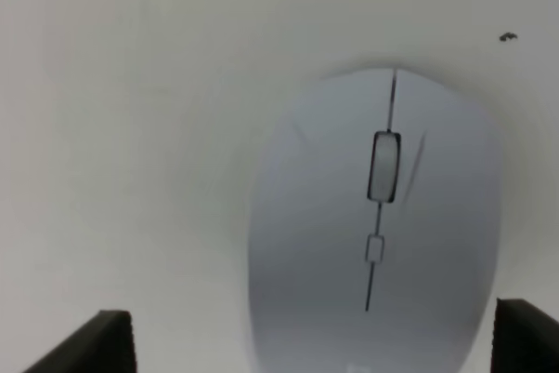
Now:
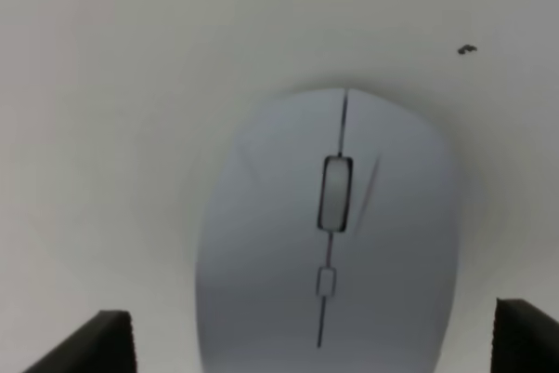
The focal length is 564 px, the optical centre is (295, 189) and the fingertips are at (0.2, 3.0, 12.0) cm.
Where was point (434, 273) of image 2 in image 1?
[474, 244]
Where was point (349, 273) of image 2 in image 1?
[397, 241]
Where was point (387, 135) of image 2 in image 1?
[433, 114]
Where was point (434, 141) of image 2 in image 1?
[476, 122]
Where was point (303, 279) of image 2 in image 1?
[353, 245]
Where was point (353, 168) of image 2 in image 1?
[401, 144]
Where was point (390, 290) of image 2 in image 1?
[433, 259]
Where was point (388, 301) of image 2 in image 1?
[431, 269]
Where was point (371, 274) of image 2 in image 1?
[417, 243]
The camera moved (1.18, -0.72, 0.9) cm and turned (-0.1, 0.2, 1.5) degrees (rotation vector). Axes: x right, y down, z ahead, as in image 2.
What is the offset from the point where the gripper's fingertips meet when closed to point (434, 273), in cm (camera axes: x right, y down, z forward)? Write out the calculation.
Same point in image 1: (474, 244)
Lens distortion: small
With the camera's turn undone = (474, 244) rotated by (0.1, -0.2, -1.5) degrees = (473, 238)
Disparity in x = 473 - 434 = 39 px
Pixels from centre = 473 - 295 = 178 px
Depth = (focal length * move right - pixels from centre * move ahead) / disparity = (564 * 1.18 - 178 * 0.9) / 39 = (665.52 - 160.2) / 39 = 505.32 / 39 = 13.0 cm
Right of the camera = (x - centre x) * depth / focal length = (434 - 295) * 13.0 / 564 = 3.2 cm
Down from the camera = (y - centre y) * depth / focal length = (273 - 189) * 13.0 / 564 = 1.9 cm
From the fingertips = (right, down, depth) - fingertips = (3.2, 1.9, 13.0) - (0.2, 3.0, 12.0) = (3.0, -1.1, 1.0) cm
If I closed now, would that point be between the fingertips? maybe
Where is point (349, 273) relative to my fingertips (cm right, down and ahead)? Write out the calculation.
Same point in image 1: (397, 241)
Lens distortion: small
With the camera's turn undone = (397, 241) rotated by (0.1, -0.2, -1.5) degrees = (396, 237)
Disparity in x = 396 - 349 = 47 px
Pixels from centre = 396 - 295 = 101 px
Depth = (focal length * move right - pixels from centre * move ahead) / disparity = (564 * 1.18 - 101 * 0.9) / 47 = (665.52 - 90.9) / 47 = 574.62 / 47 = 12.2 cm
Right of the camera = (x - centre x) * depth / focal length = (349 - 295) * 12.2 / 564 = 1.2 cm
Down from the camera = (y - centre y) * depth / focal length = (273 - 189) * 12.2 / 564 = 1.8 cm
From the fingertips = (right, down, depth) - fingertips = (1.2, 1.8, 12.2) - (0.2, 3.0, 12.0) = (1.0, -1.2, 0.2) cm
If I closed now, would that point be between the fingertips? maybe
